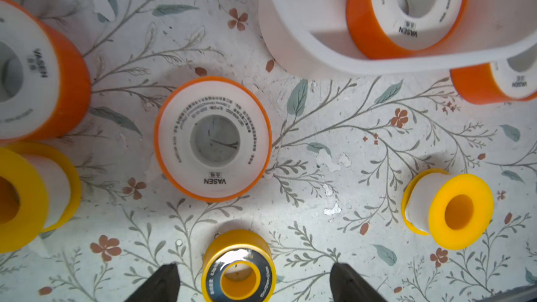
Prompt: What would it take, sideways and vertically, for the arm to point at the yellow black-faced tape spool at (236, 298)?
Response: Left 1.7 cm, down 6.0 cm

Prompt: Please estimate how far the yellow black-faced tape spool at (236, 298) lies ahead of the gripper tips along its pointing axis.
Response: 2.5 cm

Prompt: Move the end effector until it points at the orange spool at (399, 23) — how far in each direction, sideways and vertical?
Response: Right 9.0 cm, up 10.3 cm

Prompt: The orange spool at (399, 23) is how far from the camera?
Response: 13.1 cm

